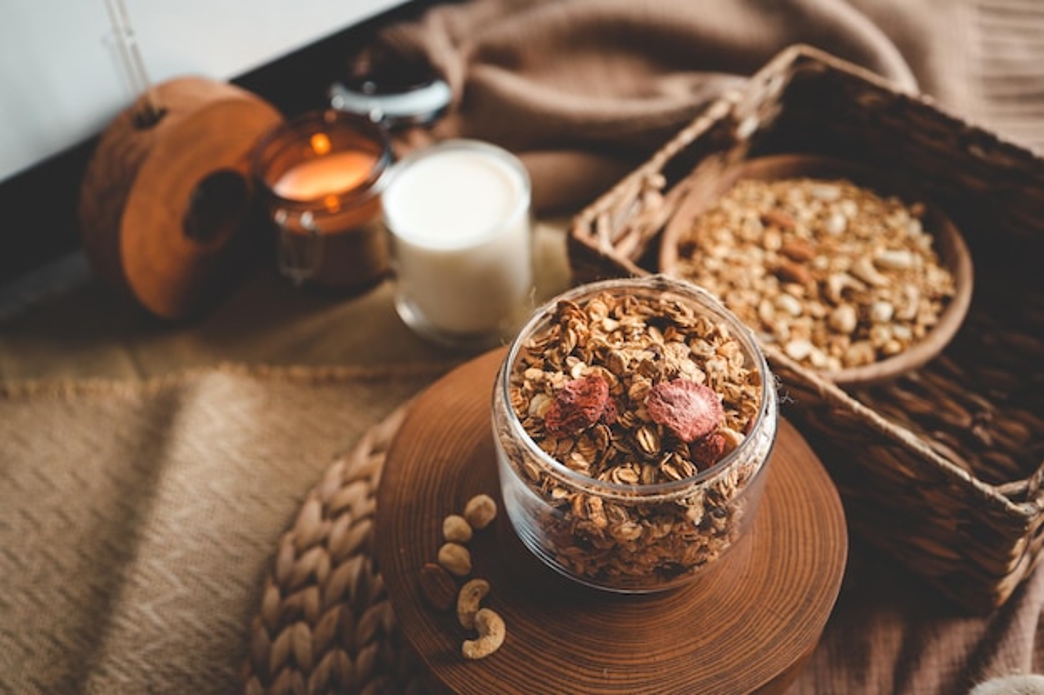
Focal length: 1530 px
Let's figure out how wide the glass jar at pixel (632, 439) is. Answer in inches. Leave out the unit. 4.5
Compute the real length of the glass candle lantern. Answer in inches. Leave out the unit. 3.9
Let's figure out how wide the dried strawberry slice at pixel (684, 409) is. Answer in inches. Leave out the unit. 1.2
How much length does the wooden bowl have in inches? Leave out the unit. 6.3
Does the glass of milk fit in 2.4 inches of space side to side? no
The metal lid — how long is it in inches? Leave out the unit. 2.8
